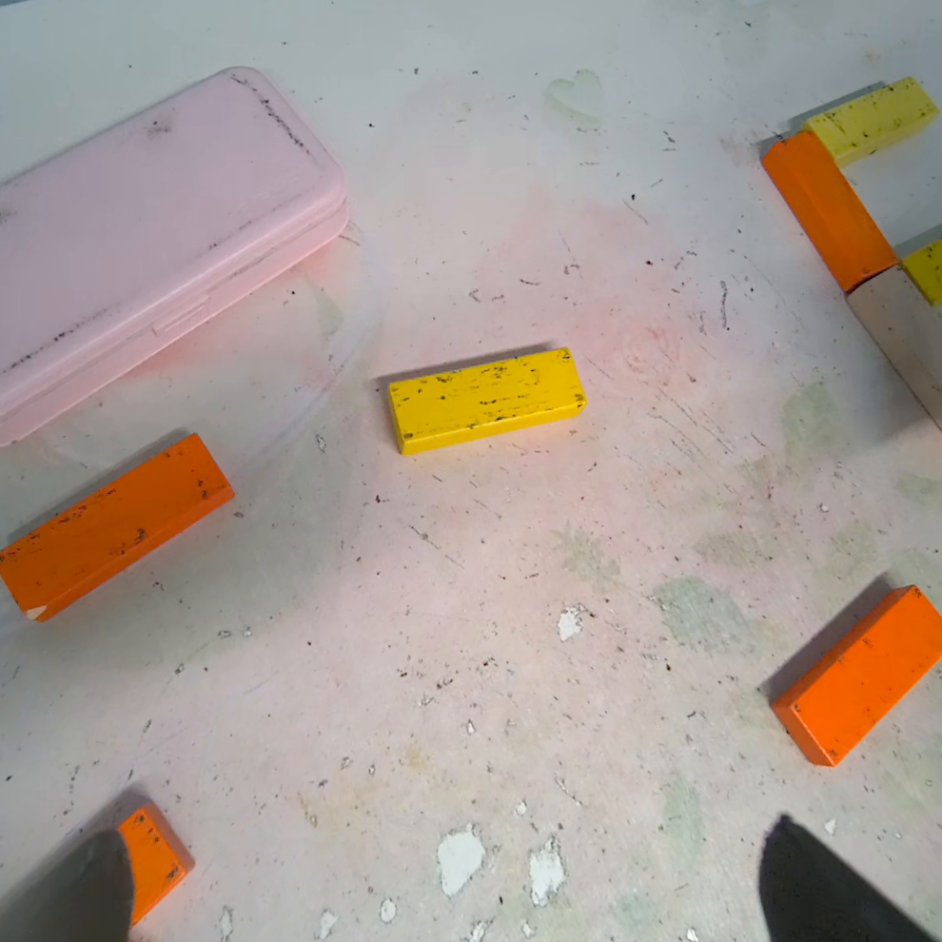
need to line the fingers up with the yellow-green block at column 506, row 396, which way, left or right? right
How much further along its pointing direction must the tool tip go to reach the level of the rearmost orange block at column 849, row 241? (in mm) That'd be 296mm.
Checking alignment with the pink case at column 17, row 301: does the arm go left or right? Confirmed: left.
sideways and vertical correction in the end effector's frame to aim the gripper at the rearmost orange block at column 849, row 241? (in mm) The gripper should go 217mm right and 35mm up.
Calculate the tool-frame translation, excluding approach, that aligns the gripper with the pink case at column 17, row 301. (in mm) Move the gripper 174mm left and 28mm up.
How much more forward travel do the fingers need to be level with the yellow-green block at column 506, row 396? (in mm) Approximately 214mm.
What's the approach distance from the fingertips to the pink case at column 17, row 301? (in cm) 20.0cm more.
